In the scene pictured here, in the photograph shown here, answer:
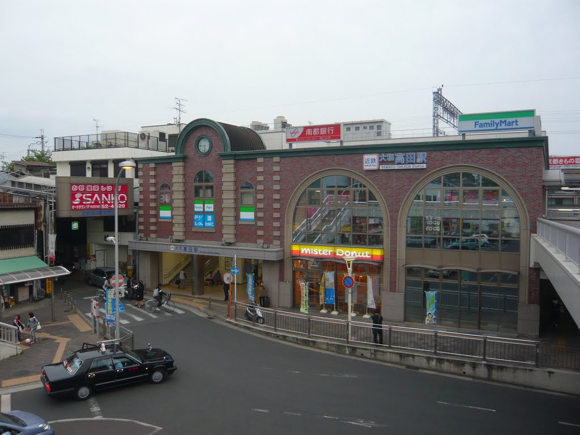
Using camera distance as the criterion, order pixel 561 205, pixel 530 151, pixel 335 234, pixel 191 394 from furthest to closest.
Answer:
1. pixel 561 205
2. pixel 335 234
3. pixel 530 151
4. pixel 191 394

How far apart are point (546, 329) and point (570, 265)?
11735 millimetres

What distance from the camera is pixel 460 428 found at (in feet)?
40.1

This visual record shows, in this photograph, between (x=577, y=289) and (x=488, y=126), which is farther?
(x=488, y=126)

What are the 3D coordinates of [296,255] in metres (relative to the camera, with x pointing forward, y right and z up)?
(26.58, 0.37, -2.13)

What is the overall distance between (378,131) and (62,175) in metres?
28.0

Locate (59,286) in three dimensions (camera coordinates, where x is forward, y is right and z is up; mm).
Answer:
(33906, -16682, -4974)

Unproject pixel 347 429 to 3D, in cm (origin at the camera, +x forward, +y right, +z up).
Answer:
(1213, 149, -549)

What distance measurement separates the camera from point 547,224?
17.0 meters

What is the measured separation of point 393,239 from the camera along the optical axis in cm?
2378

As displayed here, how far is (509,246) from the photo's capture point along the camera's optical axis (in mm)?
21531

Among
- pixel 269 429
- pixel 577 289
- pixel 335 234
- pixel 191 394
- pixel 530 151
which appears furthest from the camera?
pixel 335 234

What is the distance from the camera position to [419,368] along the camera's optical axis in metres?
17.4

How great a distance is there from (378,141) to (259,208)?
45.3 feet

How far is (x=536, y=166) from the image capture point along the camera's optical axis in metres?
21.0

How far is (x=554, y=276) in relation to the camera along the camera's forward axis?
14164 millimetres

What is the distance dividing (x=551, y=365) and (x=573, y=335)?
6.29 meters

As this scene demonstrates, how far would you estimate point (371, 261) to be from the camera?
79.3ft

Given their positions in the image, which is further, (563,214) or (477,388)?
(563,214)

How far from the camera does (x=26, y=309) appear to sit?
88.4 feet

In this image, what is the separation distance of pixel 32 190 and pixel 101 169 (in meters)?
9.45

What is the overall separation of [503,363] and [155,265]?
2367cm

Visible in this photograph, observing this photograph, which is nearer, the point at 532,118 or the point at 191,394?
the point at 191,394
